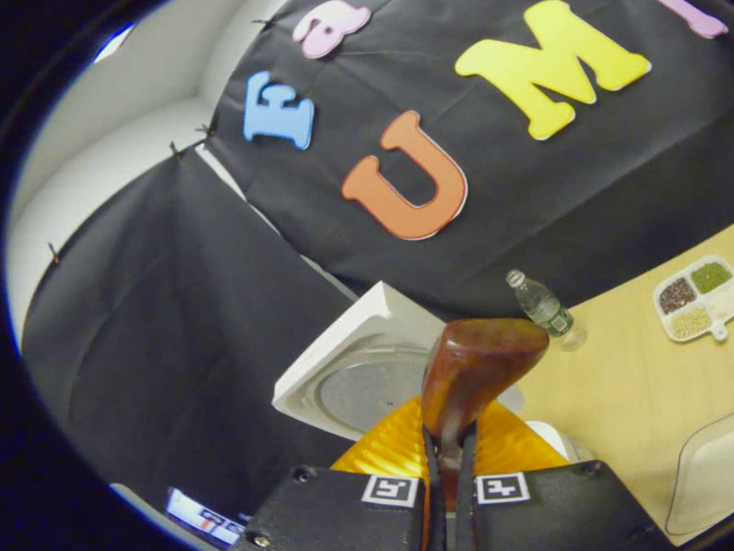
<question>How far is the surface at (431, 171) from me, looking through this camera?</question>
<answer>63.7 cm.</answer>
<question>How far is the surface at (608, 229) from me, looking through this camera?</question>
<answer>46.0 cm.</answer>
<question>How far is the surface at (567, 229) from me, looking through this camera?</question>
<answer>51.8 cm.</answer>
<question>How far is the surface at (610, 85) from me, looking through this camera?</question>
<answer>30.0 cm.</answer>
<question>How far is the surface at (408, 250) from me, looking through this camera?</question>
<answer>78.1 cm.</answer>
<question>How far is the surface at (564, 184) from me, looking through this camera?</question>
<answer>47.6 cm.</answer>
